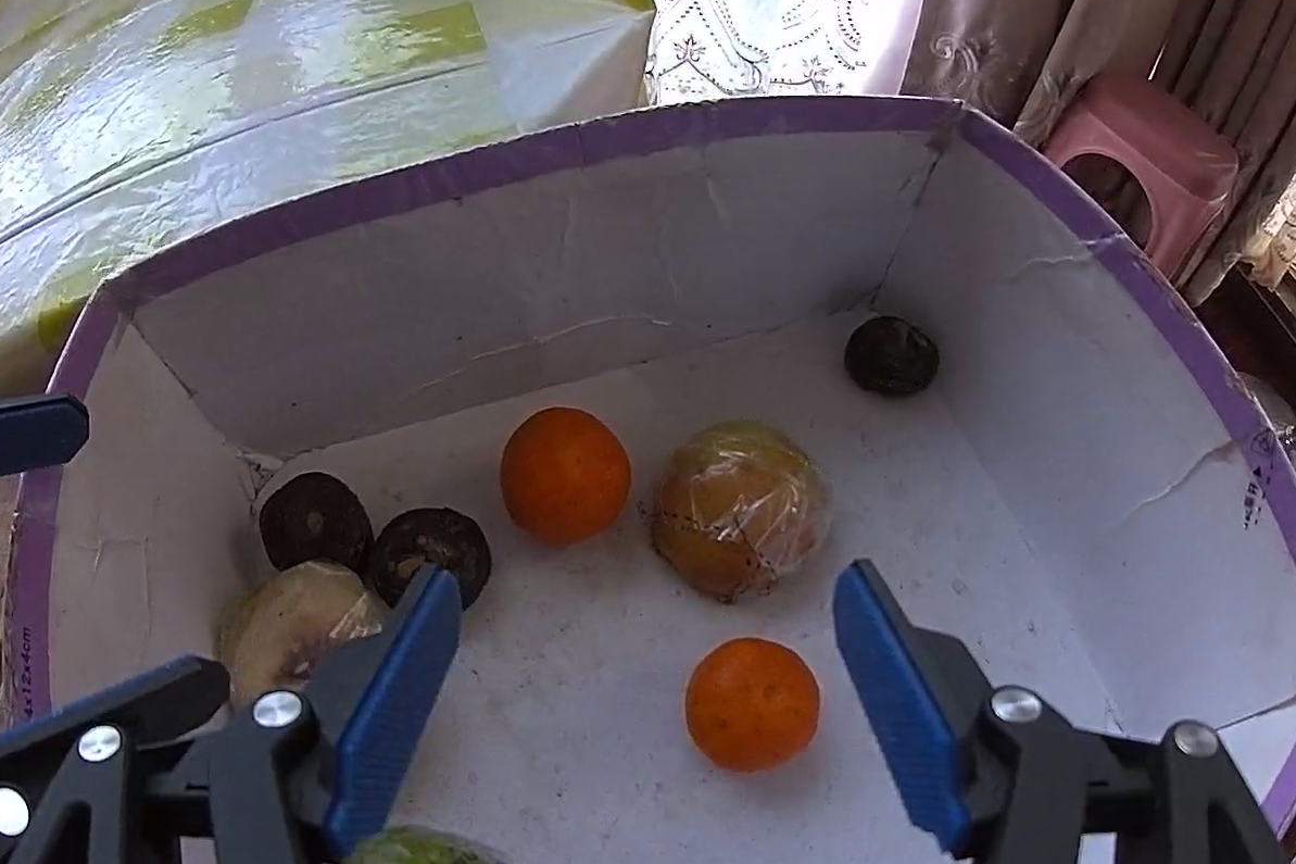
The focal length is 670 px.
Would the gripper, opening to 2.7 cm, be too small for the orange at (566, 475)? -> yes
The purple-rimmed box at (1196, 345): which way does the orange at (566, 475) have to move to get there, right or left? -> right
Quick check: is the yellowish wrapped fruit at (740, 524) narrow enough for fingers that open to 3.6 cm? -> no
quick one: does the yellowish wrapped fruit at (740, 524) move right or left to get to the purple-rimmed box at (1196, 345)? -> right
